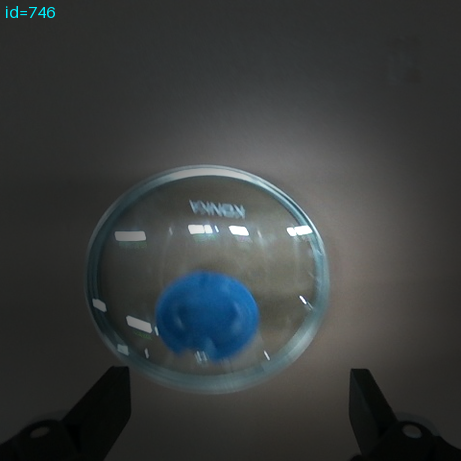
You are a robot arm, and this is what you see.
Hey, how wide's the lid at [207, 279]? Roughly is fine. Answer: 17 cm.
